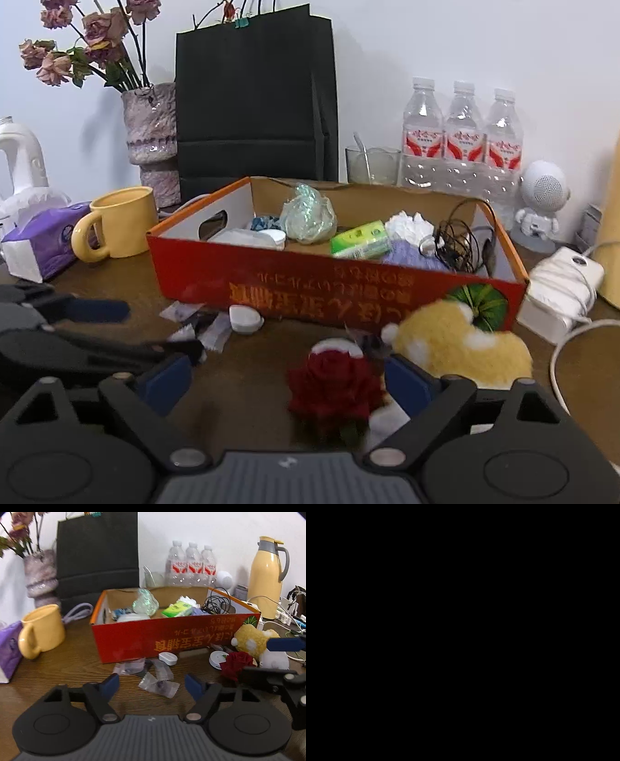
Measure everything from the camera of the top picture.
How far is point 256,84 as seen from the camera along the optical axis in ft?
1.483

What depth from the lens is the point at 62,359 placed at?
0.110m

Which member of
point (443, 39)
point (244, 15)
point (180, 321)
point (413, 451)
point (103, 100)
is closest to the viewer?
point (413, 451)

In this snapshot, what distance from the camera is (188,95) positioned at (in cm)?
49.3

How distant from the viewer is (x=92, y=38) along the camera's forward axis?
0.388 metres

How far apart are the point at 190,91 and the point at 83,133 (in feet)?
1.712

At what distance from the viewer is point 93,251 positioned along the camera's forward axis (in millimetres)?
381

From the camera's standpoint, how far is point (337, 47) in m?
0.486

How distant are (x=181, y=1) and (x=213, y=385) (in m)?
0.706

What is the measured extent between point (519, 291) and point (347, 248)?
19.0 centimetres

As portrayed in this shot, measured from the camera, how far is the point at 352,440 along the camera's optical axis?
0.569 ft

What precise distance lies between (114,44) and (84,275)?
1.248 ft

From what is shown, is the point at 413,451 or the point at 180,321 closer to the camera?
the point at 413,451

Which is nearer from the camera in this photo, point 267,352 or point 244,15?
point 267,352

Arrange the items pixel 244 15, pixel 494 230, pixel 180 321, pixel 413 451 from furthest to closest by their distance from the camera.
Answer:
pixel 244 15
pixel 494 230
pixel 180 321
pixel 413 451

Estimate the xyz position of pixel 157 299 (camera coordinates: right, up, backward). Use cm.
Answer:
(-15.5, -4.8, -32.1)

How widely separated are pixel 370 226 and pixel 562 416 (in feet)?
1.084

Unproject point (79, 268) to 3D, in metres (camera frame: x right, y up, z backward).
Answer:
(-0.315, -0.016, -0.389)

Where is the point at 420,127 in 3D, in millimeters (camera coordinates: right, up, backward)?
(161, 181, -451)

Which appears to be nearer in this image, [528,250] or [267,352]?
[267,352]

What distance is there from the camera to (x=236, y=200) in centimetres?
45.1

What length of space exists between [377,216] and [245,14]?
43.9cm

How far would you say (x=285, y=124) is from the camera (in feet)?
1.507
